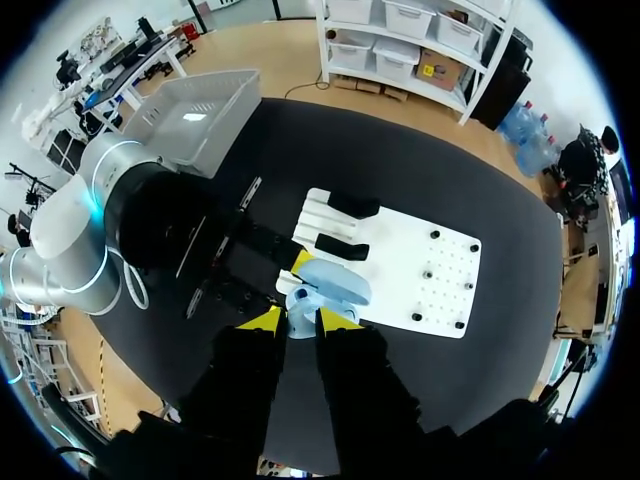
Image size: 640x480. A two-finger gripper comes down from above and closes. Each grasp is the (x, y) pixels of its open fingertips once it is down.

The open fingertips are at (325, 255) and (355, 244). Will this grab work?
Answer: No

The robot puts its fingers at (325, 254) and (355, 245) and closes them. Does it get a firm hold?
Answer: No

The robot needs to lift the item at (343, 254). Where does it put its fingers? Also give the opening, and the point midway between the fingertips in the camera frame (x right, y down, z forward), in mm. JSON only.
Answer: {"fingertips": [[336, 265], [344, 235]], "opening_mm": 42, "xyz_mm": [43, 22, 274]}

